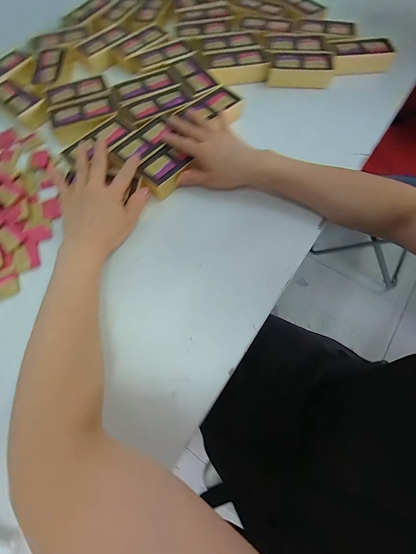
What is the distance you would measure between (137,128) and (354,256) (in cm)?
102.2

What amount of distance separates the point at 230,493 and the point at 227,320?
36.2cm

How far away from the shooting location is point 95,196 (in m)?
0.315

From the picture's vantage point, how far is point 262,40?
0.485m

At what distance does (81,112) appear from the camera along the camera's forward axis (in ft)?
1.369

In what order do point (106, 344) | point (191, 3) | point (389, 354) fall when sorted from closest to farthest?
1. point (106, 344)
2. point (191, 3)
3. point (389, 354)

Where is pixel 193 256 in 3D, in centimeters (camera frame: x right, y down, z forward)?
(-2.1, -2.9, 34.9)

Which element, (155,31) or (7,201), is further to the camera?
(155,31)

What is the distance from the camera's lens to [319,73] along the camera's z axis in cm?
45.9

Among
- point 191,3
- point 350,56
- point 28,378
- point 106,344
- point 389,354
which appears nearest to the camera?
point 28,378

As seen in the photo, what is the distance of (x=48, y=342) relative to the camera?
0.804 feet

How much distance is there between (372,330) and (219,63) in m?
1.076

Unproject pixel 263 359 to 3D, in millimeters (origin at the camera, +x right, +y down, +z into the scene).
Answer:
(101, 150, 465)

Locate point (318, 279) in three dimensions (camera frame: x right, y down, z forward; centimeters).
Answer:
(48.2, 1.0, 110.8)

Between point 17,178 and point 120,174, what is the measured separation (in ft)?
0.626

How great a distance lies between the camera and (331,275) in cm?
111.2

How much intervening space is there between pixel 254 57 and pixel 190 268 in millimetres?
439

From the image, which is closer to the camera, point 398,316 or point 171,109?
point 171,109

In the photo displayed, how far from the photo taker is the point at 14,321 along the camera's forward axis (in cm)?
32.0

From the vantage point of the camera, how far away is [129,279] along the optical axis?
325 mm

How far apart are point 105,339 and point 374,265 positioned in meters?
1.151

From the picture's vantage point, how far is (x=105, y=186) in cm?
33.0
